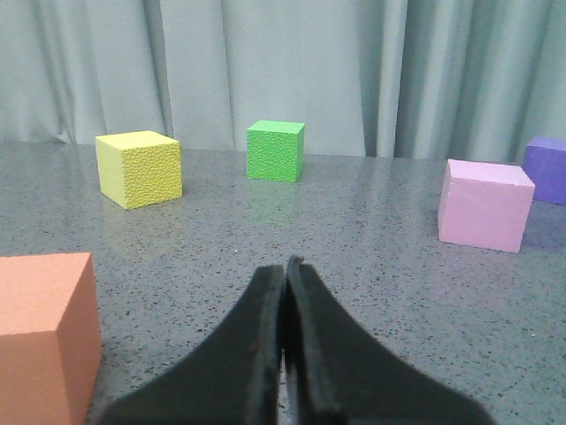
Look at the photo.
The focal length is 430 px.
How far away from the viewer does the purple cube seen at 545,155 sit? No need to be exact.

approximately 47cm

How wide is the yellow cube seen at 138,161, for grasping purposes? No need to be exact.

approximately 8cm

Between the block seen at 486,198 and the yellow cube seen at 138,161, how far is it? No need to be exact.

approximately 31cm

